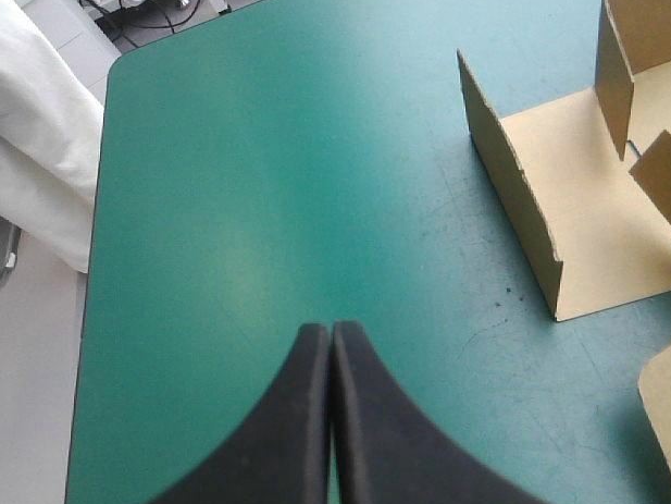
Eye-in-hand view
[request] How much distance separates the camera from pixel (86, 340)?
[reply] I'd say 47.6 centimeters.
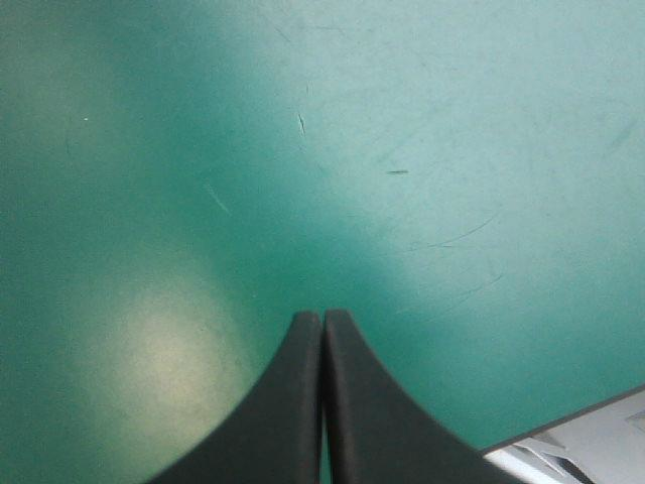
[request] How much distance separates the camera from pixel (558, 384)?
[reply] I'd say 21.7 centimeters.
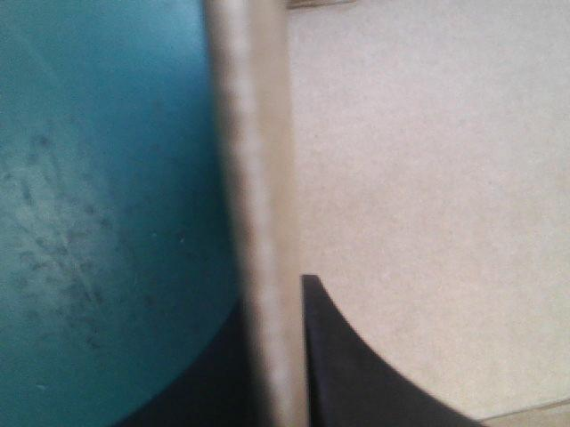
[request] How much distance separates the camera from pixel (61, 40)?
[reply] I'd say 14.1 centimeters.
